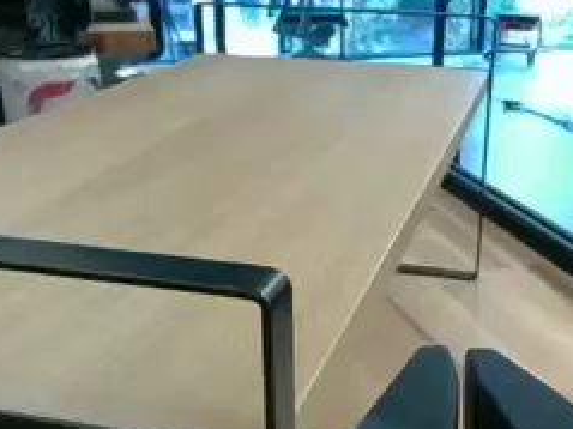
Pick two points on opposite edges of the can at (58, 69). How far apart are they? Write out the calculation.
Real span ~ 5.6 cm
Endpoints: (1, 91), (95, 56)
Span in the image = sqrt((95 - 1)**2 + (91 - 56)**2) = 100 px
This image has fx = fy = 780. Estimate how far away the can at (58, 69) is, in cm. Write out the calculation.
Distance = focal length * real span / span in the image = 780 * 5.6 / 100 = 43.7 cm
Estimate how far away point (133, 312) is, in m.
0.179
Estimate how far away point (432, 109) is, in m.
0.357
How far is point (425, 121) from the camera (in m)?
0.338
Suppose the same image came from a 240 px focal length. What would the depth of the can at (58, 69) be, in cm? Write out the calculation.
Distance = focal length * real span / span in the image = 240 * 5.6 / 100 = 13.4 cm
